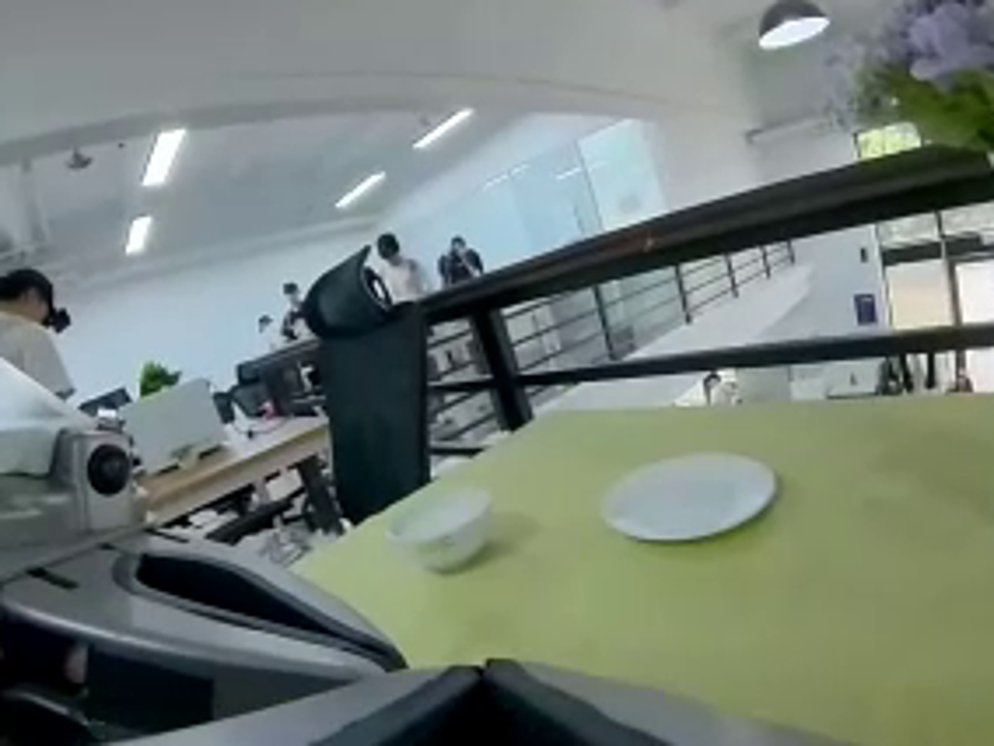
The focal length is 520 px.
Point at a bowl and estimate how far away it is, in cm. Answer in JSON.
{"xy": [439, 527], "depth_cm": 45.9}
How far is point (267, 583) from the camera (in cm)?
15.1
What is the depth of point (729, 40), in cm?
408.1
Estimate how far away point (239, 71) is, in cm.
206.6
